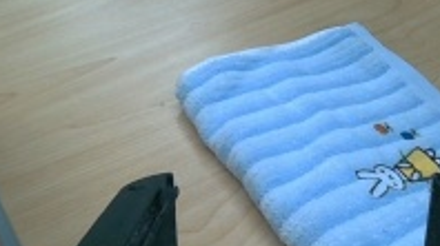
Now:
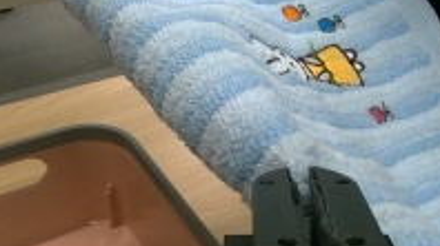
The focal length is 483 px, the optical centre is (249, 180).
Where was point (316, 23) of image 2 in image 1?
moved
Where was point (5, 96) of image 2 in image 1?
out of view
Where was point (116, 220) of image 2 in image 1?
out of view
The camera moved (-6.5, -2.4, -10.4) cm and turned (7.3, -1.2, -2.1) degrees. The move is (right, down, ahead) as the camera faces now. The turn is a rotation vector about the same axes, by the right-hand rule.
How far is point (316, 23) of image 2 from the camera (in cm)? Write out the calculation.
Same point in image 1: it moved, so can't triangulate
Depth ≈ 19.6 cm
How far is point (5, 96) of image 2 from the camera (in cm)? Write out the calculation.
Same point in image 1: out of view, so can't triangulate
Depth ≈ 151.9 cm
